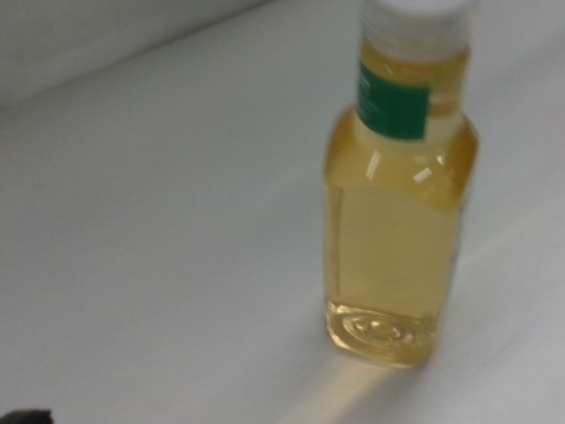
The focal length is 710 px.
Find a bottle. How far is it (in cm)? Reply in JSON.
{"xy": [402, 149], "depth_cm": 23.8}
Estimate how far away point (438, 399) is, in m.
0.341
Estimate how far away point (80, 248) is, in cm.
40.5
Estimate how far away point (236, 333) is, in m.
0.367
